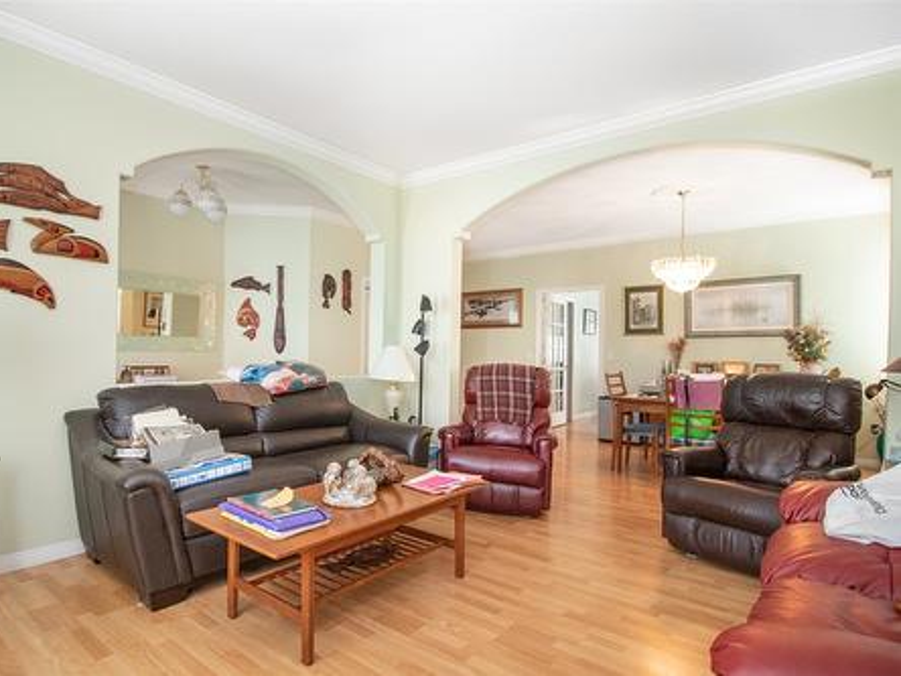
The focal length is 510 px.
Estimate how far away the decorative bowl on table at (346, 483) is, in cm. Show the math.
Edges: (322, 483), (377, 483)
True size: about 25.1 cm
Apparent size = 377 - 322 = 55 px
Distance from the camera = focal length * true size / apparent size = 510 * 25.1 / 55 = 232.7 cm
